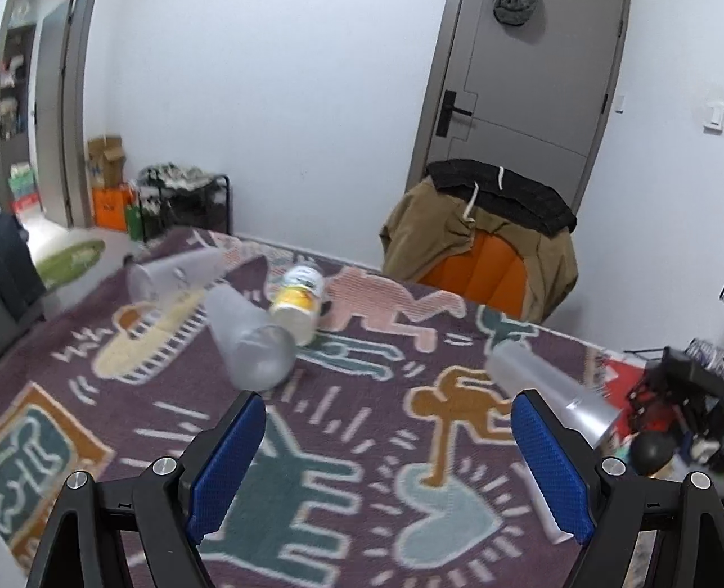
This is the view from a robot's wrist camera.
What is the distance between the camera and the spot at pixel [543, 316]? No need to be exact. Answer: The spot at pixel [543, 316] sits about 981 millimeters away.
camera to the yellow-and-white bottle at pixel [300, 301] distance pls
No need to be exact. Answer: The depth is 426 millimeters.
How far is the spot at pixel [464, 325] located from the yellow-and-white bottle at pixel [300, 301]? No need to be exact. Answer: It's about 251 millimeters.
